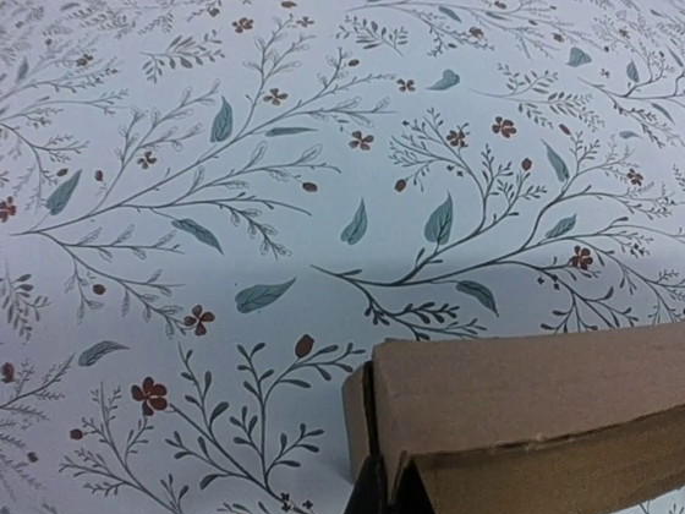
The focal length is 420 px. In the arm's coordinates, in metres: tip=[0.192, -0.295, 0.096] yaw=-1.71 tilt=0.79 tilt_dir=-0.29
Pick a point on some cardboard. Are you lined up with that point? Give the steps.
Cardboard: at (540, 435)
Where the gripper would land if lowered vertically: (358, 440)
Offset right in the image ≈ 0.024 m
Offset up in the image ≈ 0.010 m
Image right, in the arm's axes = (cos(yaw), sin(yaw)) = (cos(-1.71), sin(-1.71)) = (-0.139, -0.990)
Image up, in the arm's axes = (-sin(yaw), cos(yaw)) = (0.990, -0.139)
Move = offset right * image right + offset up * image up = 0.024 * (-0.139, -0.990) + 0.010 * (0.990, -0.139) = (0.007, -0.025) m
Target = tip + move = (0.192, -0.295) + (0.007, -0.025) = (0.199, -0.320) m
Length of the move = sqrt(0.007^2 + (-0.025)^2) = 0.026 m
Lined up (within 0.02 m)? 0.026 >= 0.02, so no
